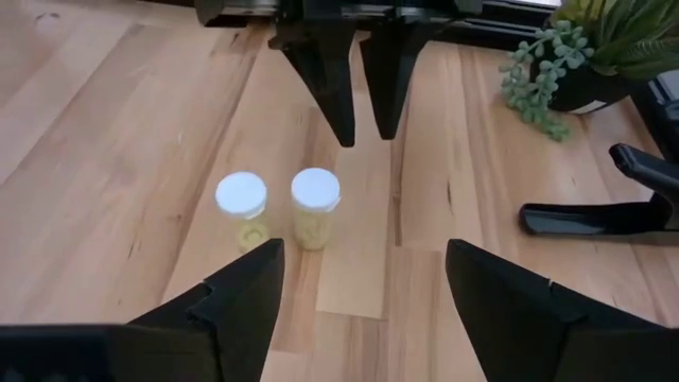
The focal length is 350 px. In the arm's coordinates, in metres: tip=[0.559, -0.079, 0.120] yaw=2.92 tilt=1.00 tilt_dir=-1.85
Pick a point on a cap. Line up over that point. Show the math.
Cap: pixel (241, 187)
Where the gripper would land: (339, 341)
Gap right in the image ≈ -0.058 m
Gap up in the image ≈ 0.062 m
Image right, in the arm's axes = (cos(yaw), sin(yaw)) = (cos(2.92), sin(2.92)) = (-0.976, 0.220)
Image up, in the arm's axes = (-sin(yaw), cos(yaw)) = (-0.220, -0.976)
Move = gap right × image right + gap up × image up = -0.058 × (-0.976, 0.220) + 0.062 × (-0.220, -0.976) = (0.043, -0.073) m
Goal = tip + move = (0.559, -0.079) + (0.043, -0.073) = (0.602, -0.152) m
Distance to move = √(0.043² + (-0.073)²) = 0.085 m
Lined up to begin with (within 0.02 m)? 0.085 ≥ 0.02, so no
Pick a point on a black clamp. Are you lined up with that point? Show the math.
Black clamp: pixel (644, 221)
Where the gripper would land: (339, 341)
Gap right in the image ≈ 0.216 m
Gap up in the image ≈ 0.079 m
Image right, in the arm's axes = (cos(yaw), sin(yaw)) = (cos(2.92), sin(2.92)) = (-0.976, 0.220)
Image up, in the arm's axes = (-sin(yaw), cos(yaw)) = (-0.220, -0.976)
Move = gap right × image right + gap up × image up = 0.216 × (-0.976, 0.220) + 0.079 × (-0.220, -0.976) = (-0.228, -0.030) m
Goal = tip + move = (0.559, -0.079) + (-0.228, -0.030) = (0.331, -0.109) m
Distance to move = √((-0.228)² + (-0.030)²) = 0.230 m
Lined up (within 0.02 m)? 0.230 ≥ 0.02, so no
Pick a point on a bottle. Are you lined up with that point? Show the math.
Bottle: pixel (314, 189)
Where the gripper would land: (339, 341)
Gap right in the image ≈ -0.019 m
Gap up in the image ≈ 0.063 m
Image right, in the arm's axes = (cos(yaw), sin(yaw)) = (cos(2.92), sin(2.92)) = (-0.976, 0.220)
Image up, in the arm's axes = (-sin(yaw), cos(yaw)) = (-0.220, -0.976)
Move = gap right × image right + gap up × image up = -0.019 × (-0.976, 0.220) + 0.063 × (-0.220, -0.976) = (0.005, -0.066) m
Goal = tip + move = (0.559, -0.079) + (0.005, -0.066) = (0.564, -0.145) m
Distance to move = √(0.005² + (-0.066)²) = 0.066 m
Lined up (within 0.02 m)? 0.066 ≥ 0.02, so no
